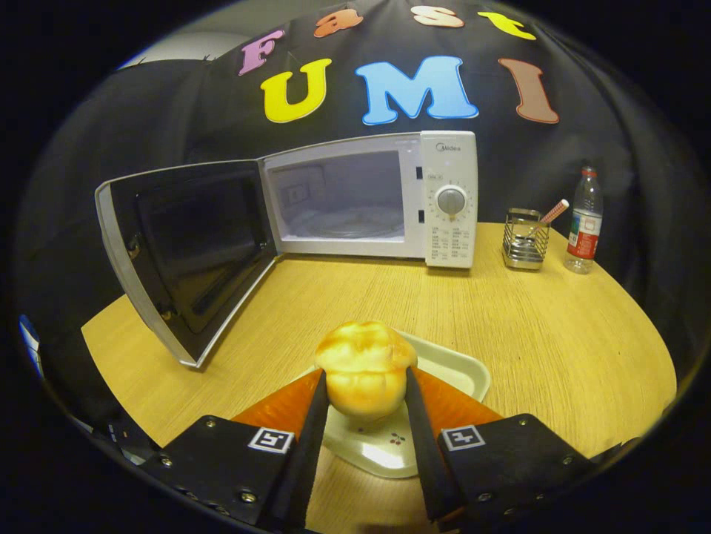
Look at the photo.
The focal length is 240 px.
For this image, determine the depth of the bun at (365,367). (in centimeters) 12.5
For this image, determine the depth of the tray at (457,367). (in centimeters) 19.9
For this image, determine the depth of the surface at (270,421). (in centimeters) 7.7
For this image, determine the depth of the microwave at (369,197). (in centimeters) 42.6
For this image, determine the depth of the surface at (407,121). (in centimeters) 56.4
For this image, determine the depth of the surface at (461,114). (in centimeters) 49.4
